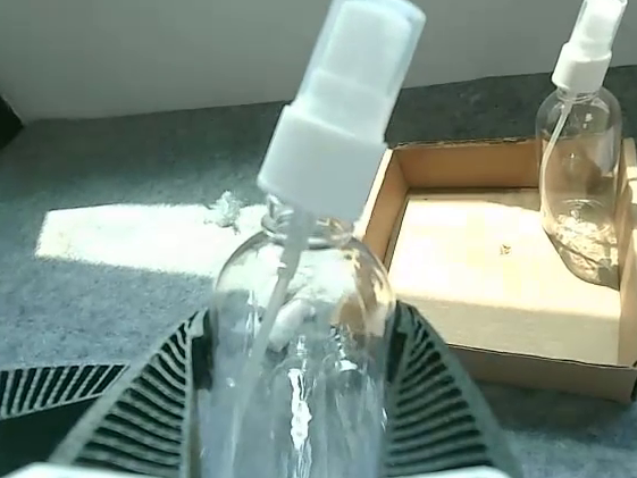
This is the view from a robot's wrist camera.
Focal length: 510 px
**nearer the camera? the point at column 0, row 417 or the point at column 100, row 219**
the point at column 0, row 417

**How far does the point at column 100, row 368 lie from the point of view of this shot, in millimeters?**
approx. 157 mm

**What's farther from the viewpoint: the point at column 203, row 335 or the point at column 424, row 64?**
the point at column 424, row 64

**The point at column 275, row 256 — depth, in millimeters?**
approx. 110 mm

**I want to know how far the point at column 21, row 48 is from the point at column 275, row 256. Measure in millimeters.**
approx. 639 mm

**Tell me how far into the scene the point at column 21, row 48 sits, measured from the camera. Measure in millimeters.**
approx. 599 mm

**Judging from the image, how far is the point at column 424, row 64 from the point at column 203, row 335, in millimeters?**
approx. 410 mm

